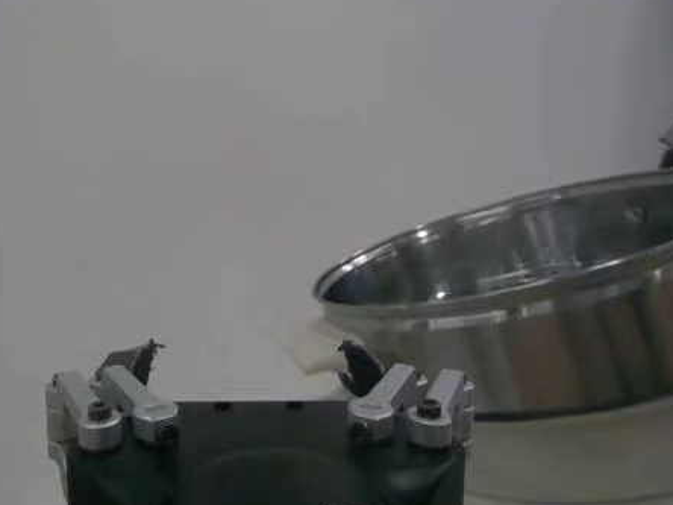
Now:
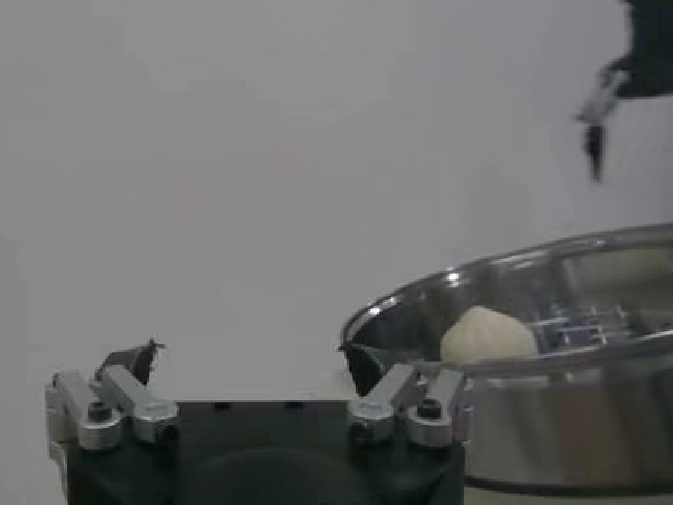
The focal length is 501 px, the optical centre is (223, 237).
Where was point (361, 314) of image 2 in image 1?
[333, 271]
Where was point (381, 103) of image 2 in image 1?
[352, 69]
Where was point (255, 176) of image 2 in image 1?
[229, 143]
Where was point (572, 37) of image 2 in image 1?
[536, 3]
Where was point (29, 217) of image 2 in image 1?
[3, 188]
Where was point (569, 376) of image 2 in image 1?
[523, 310]
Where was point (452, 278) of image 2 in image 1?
[421, 235]
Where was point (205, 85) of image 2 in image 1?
[177, 52]
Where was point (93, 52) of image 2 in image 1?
[62, 18]
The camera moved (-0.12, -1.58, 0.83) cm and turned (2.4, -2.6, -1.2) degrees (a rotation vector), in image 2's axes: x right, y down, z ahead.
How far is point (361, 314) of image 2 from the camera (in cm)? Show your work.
Same point in image 1: (333, 271)
Lens distortion: small
With the camera's turn undone = (333, 271) rotated by (-2.4, 2.6, 1.2) degrees = (357, 295)
Shift in y = 295 - 314 = -19 px
Pixels from centre = 295 - 237 = 58 px
Depth = (focal length * move down - pixels from centre * move ahead) / shift = (501 * (-1.58) - 58 * 0.83) / (-19) = (-791.58 - 48.14) / (-19) = -839.72 / (-19) = 44.2 cm
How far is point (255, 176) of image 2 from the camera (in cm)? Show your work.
Same point in image 1: (229, 143)
Lens distortion: small
With the camera's turn undone = (229, 143) rotated by (-2.4, 2.6, 1.2) degrees = (253, 165)
Shift in y = 165 - 176 = -11 px
Pixels from centre = 165 - 237 = -72 px
Depth = (focal length * move down - pixels from centre * move ahead) / shift = (501 * (-1.58) - (-72) * 0.83) / (-11) = (-791.58 - (-59.76)) / (-11) = -731.82 / (-11) = 66.5 cm
